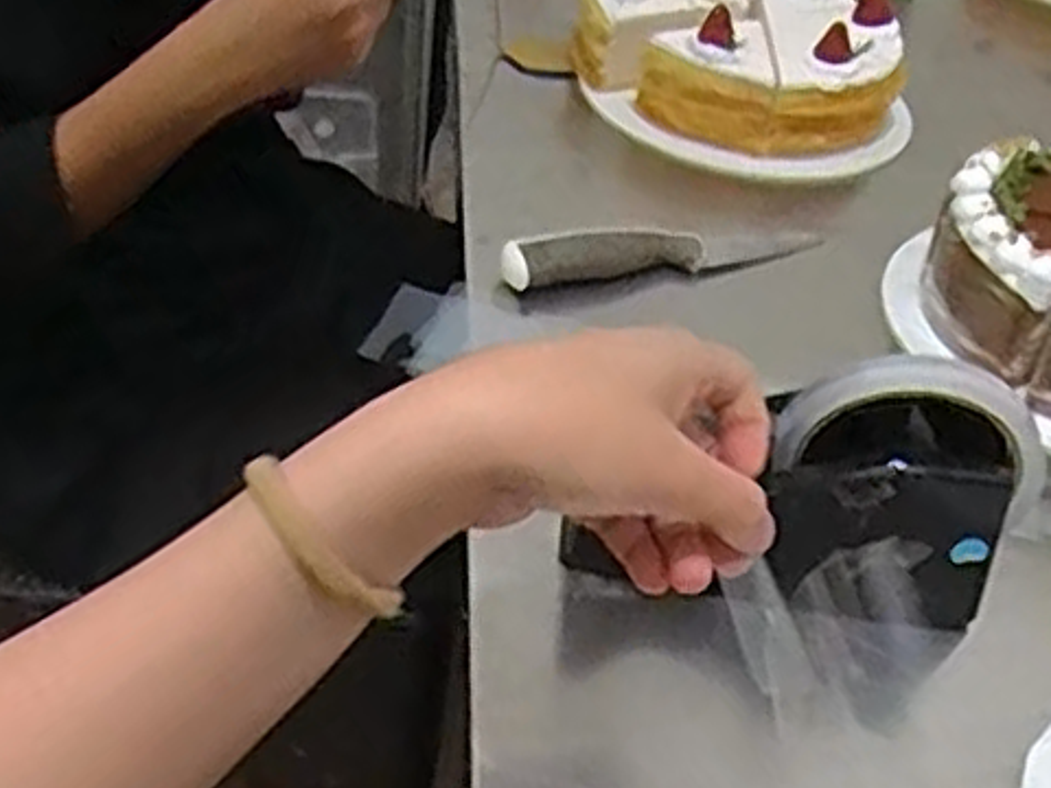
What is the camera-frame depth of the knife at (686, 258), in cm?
63.4
